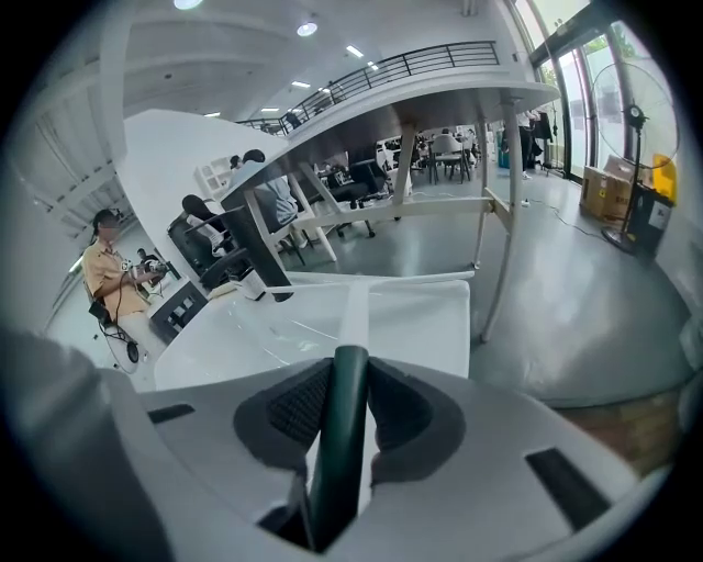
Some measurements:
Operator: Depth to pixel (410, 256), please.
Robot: Roughly 105.2 centimeters.
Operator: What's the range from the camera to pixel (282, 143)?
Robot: Roughly 346.9 centimeters.
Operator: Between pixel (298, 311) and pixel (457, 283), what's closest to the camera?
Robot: Pixel (457, 283).
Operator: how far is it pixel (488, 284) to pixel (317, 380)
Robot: Roughly 91.3 centimeters.
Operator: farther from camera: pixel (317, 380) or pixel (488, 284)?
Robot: Pixel (488, 284).
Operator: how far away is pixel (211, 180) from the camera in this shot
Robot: Roughly 227.7 centimeters.
